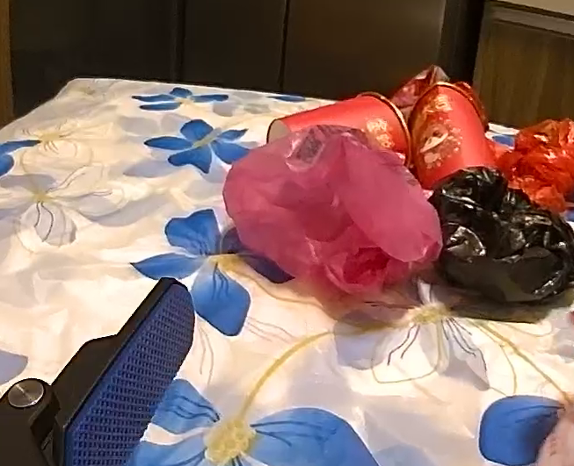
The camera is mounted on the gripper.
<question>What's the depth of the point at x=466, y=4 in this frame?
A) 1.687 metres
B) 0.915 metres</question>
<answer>B) 0.915 metres</answer>
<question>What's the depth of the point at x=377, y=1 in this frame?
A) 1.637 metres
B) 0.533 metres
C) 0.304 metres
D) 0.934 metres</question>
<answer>D) 0.934 metres</answer>
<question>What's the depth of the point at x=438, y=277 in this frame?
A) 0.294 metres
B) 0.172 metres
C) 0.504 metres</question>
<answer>A) 0.294 metres</answer>
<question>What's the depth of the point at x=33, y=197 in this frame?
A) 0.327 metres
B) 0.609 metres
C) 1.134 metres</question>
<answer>A) 0.327 metres</answer>
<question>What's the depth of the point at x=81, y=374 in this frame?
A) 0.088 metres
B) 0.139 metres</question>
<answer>A) 0.088 metres</answer>
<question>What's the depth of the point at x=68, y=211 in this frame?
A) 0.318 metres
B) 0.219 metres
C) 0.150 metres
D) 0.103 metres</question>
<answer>A) 0.318 metres</answer>
